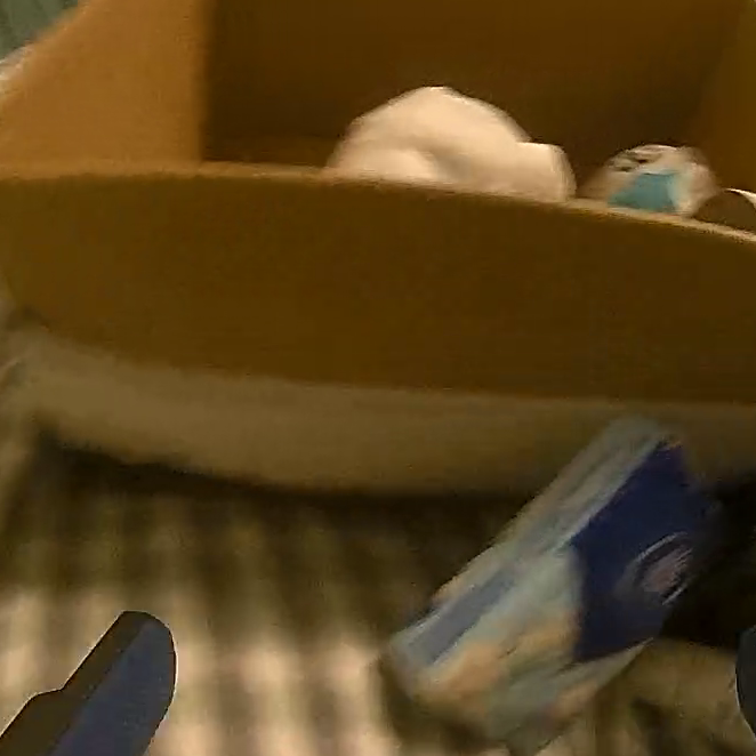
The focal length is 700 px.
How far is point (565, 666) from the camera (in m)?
0.144
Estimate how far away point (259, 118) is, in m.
0.267
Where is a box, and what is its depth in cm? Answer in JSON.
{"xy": [235, 308], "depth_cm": 11.9}
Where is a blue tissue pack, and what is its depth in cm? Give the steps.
Location: (533, 628)
Edges: (443, 716), (689, 470)
Size in the image = sqrt((689 - 443)^2 + (716 - 470)^2) = 348 px
True size ≈ 7.4 cm
Distance from the camera = focal length * true size / size in the image = 700 * 7.4 / 348 = 14.9 cm
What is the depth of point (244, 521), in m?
0.174
